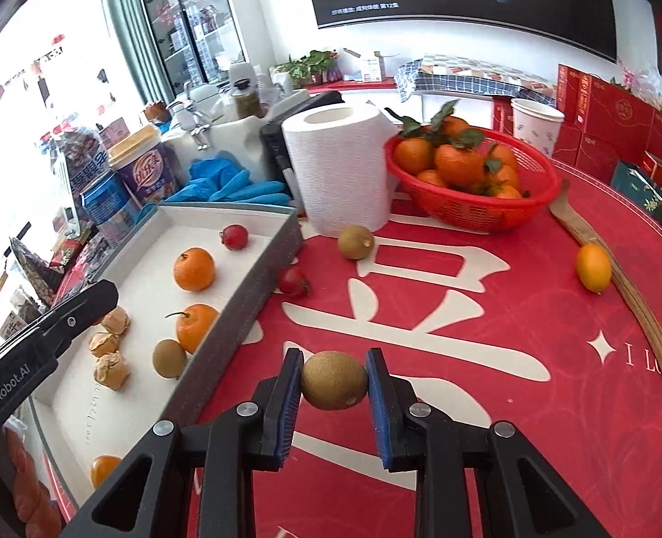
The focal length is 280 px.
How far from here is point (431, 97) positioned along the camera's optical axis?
122.8cm

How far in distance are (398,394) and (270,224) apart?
19.4 centimetres

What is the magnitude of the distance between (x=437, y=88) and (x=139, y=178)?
1398 millimetres

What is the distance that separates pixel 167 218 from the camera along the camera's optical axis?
307 millimetres

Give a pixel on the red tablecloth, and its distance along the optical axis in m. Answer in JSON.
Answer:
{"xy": [514, 337], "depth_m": 0.147}

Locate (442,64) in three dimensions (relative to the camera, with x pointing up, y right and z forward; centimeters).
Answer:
(106.9, 56.6, 108.4)

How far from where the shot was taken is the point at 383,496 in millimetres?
103

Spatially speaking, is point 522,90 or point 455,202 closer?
point 455,202

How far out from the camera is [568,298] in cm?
15.3

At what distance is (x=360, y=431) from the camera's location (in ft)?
0.429

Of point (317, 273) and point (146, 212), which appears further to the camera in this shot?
point (146, 212)

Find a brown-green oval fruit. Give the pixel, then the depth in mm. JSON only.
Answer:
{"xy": [334, 381], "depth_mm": 97}

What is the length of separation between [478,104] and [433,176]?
4.511 ft

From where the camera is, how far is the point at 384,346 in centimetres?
16.4

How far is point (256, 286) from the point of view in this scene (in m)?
0.186

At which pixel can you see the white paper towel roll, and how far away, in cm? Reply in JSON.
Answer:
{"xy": [339, 169], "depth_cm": 19.5}

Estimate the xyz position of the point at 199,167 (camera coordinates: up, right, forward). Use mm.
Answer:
(124, -158, 295)

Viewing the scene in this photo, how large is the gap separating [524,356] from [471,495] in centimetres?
8.9

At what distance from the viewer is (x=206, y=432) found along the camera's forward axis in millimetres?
66

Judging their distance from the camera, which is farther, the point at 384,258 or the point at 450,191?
the point at 384,258
